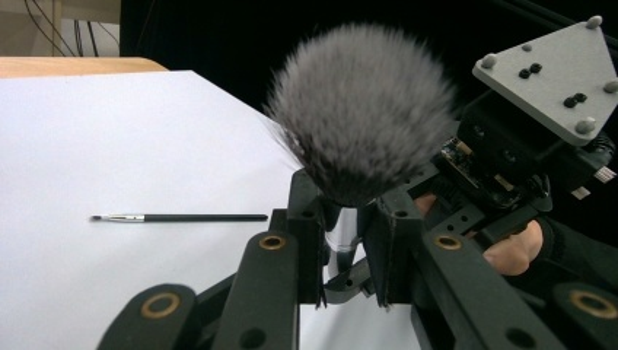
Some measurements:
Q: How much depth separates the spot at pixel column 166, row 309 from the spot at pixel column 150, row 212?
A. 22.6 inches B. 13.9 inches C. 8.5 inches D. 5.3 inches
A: C.
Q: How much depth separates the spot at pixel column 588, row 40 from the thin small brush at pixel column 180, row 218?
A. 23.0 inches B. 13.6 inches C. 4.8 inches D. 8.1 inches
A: C.
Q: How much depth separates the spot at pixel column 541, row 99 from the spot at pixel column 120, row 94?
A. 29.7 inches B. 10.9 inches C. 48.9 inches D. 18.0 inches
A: B.
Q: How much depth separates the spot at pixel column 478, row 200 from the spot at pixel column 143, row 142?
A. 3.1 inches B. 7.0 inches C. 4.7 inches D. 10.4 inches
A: B.
